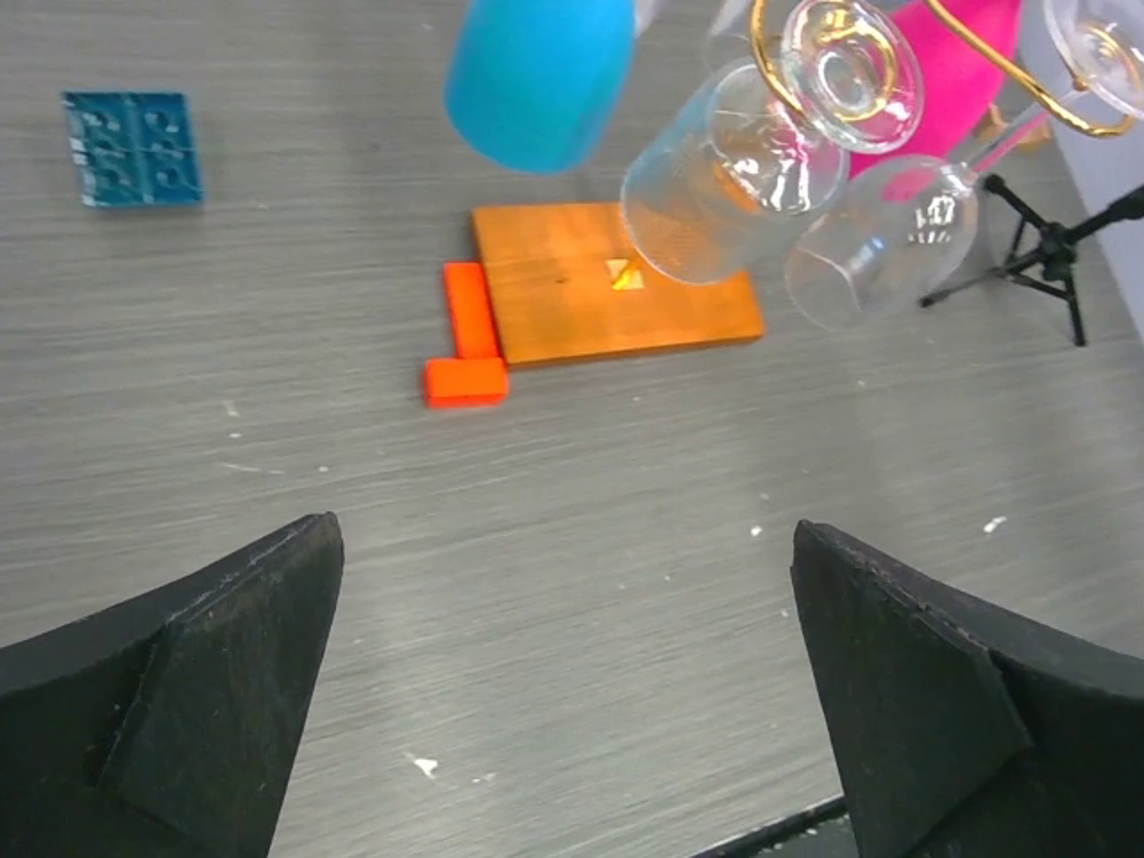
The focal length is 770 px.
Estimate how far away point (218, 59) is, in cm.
54.0
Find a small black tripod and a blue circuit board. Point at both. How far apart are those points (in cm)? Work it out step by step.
Small black tripod: pixel (1053, 254), depth ≈ 68.2 cm
Blue circuit board: pixel (127, 126), depth ≈ 45.3 cm
Gap in the image plane ≈ 69.1 cm
Depth gap = 68.2 − 45.3 = 22.9 cm
Total distance = √(gap in the image plane² + depth gap²) = √(69.1² + 22.9²) = 72.8 cm
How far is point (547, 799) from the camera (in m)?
0.470
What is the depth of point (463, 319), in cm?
52.9
